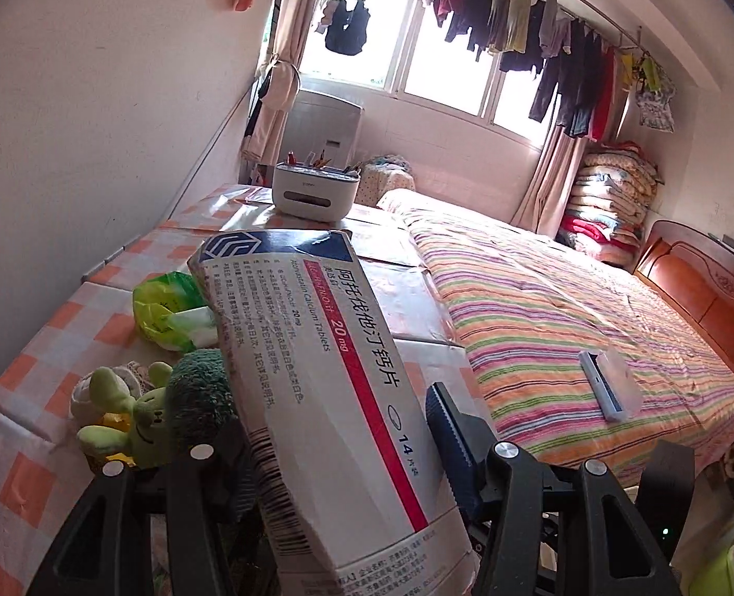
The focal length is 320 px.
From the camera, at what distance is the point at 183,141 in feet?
2.683

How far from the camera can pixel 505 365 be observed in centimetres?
43.6

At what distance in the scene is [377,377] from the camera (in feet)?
0.355

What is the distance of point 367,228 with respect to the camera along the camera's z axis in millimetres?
798

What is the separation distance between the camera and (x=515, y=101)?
7.257ft

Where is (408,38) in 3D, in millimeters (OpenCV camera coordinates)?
(364, -2106, 1949)

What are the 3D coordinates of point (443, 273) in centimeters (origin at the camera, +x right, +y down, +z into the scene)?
(17.6, -5.7, 71.7)

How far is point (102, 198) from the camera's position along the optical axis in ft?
1.689

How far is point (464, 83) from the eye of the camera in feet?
7.086

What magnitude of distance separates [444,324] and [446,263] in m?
0.311

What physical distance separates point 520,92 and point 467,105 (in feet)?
1.810

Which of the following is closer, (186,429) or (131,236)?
(186,429)

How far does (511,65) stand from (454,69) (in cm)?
53.8

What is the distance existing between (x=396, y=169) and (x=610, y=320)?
6.160ft

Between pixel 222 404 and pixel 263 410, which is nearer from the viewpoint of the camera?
pixel 263 410

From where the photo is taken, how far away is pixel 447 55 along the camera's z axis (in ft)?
6.670

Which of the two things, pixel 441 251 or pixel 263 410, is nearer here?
pixel 263 410

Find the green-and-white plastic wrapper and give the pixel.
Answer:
[173, 314]
